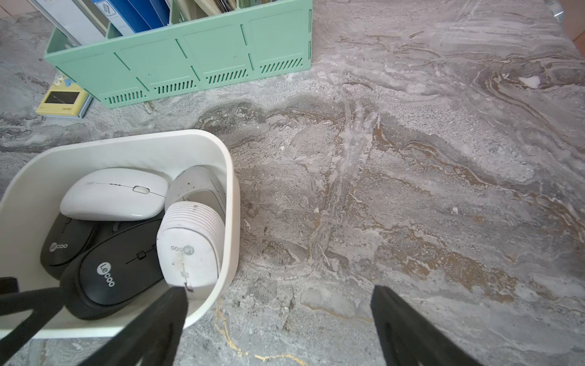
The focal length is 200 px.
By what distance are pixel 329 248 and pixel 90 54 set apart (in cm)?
35.7

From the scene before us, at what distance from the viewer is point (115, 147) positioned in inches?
8.90

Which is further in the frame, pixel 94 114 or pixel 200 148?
pixel 94 114

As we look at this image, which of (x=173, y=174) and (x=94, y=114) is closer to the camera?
(x=173, y=174)

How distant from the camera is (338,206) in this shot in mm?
232

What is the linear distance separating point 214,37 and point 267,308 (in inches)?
11.53

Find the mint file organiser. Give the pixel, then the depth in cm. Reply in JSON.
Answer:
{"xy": [196, 54], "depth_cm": 26.4}

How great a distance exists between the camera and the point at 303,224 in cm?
23.1

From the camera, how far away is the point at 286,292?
0.689ft

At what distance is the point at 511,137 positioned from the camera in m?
0.235

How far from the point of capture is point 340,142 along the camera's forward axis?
0.849 feet

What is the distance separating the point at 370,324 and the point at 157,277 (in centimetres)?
20.9

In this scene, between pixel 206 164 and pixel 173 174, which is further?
pixel 173 174

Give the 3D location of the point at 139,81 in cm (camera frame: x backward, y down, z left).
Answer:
(-29.1, -13.1, 20.0)

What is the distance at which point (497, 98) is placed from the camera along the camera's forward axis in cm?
25.3

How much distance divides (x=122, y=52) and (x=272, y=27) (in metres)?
0.186

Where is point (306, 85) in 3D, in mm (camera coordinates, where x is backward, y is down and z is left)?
(-295, -128, -38)

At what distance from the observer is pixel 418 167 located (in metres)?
0.236
